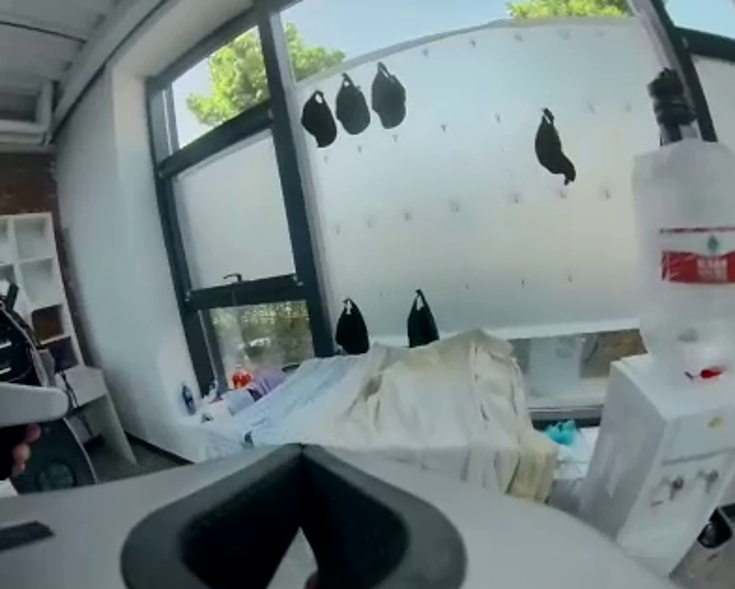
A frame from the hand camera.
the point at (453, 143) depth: 1.03 metres.
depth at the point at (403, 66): 1.00 metres.
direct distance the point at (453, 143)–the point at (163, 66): 1.79 metres.
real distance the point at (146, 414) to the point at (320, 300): 1.52 metres.
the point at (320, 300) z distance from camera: 1.20 metres.
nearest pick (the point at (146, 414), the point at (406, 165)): The point at (406, 165).
